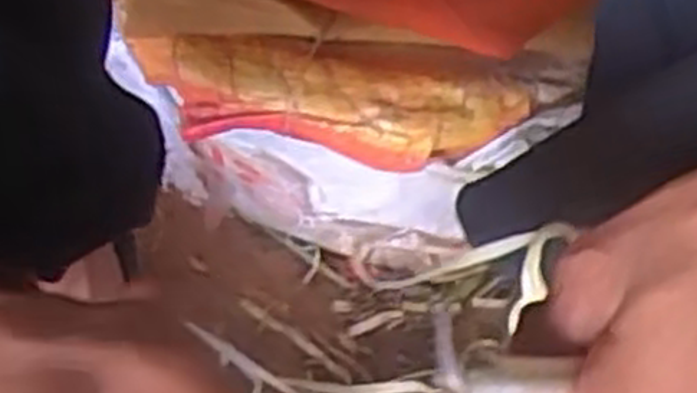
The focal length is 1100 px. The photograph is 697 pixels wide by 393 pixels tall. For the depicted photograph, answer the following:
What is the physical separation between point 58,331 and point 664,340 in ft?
0.414

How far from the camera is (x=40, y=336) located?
22.5 centimetres

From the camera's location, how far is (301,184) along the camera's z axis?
604 millimetres

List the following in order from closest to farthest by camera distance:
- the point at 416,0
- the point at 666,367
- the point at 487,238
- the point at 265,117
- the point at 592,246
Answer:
the point at 666,367
the point at 592,246
the point at 487,238
the point at 416,0
the point at 265,117

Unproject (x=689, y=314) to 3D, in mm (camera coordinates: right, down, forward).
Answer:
(73, 25, 234)

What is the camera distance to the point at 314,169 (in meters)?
0.590

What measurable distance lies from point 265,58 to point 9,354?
0.350m

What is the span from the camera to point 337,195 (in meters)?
0.606

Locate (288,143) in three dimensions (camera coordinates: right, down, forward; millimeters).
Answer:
(-32, -28, 583)

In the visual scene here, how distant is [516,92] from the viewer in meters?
0.550

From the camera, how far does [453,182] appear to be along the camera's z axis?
0.578m

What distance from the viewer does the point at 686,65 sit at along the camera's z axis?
341 mm

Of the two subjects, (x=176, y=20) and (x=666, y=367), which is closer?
(x=666, y=367)

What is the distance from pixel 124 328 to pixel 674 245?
0.395 feet

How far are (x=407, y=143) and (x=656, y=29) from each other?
208 mm

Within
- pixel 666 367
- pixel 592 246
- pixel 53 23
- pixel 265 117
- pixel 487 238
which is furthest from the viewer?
pixel 265 117

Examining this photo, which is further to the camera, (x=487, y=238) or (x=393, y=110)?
(x=393, y=110)

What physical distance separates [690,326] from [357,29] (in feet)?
1.147

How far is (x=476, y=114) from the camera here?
546mm

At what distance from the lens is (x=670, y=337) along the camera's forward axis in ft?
0.770

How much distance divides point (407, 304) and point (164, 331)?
0.435 m

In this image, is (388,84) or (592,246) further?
(388,84)

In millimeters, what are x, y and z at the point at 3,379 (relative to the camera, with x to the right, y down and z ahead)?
(-67, 35, 219)
